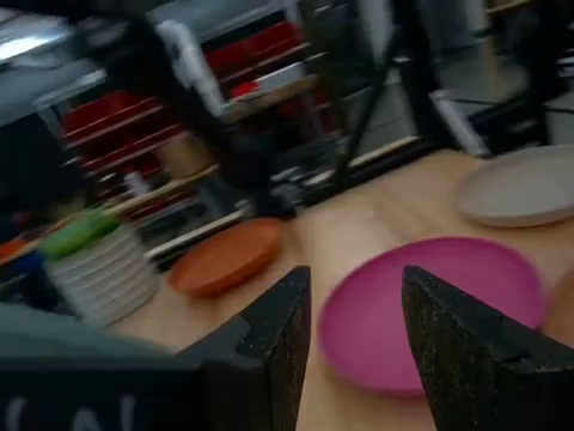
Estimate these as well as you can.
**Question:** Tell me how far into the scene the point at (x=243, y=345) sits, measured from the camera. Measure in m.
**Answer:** 0.064 m, roughly.

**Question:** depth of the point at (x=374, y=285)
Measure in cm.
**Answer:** Its depth is about 41.7 cm.

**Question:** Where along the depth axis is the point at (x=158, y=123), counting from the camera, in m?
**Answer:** Roughly 3.831 m from the viewpoint.

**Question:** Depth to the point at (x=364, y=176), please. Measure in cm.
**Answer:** Depth: 77.2 cm.

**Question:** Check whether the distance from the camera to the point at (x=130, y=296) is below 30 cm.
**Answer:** No.

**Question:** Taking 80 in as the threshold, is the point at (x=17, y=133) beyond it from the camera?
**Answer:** Yes.

